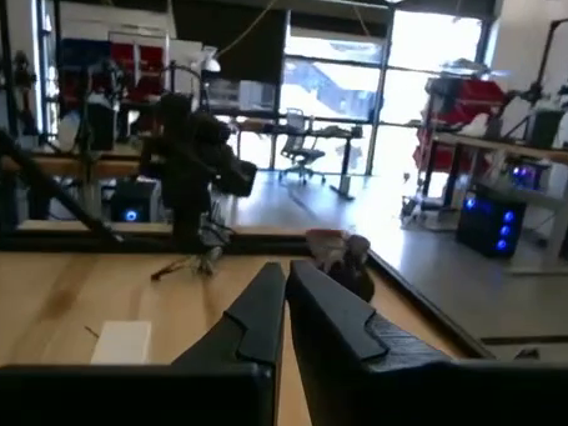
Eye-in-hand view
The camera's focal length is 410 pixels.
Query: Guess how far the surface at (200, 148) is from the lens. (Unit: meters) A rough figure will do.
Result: roughly 0.65 m
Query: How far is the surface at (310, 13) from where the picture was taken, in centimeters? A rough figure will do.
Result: roughly 377 cm
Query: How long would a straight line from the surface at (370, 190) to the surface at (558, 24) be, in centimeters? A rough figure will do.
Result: roughly 204 cm
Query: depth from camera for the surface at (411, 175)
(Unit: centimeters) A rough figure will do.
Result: roughly 401 cm
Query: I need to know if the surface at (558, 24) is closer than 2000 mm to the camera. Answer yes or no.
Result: no
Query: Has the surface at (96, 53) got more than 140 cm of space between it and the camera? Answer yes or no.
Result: yes
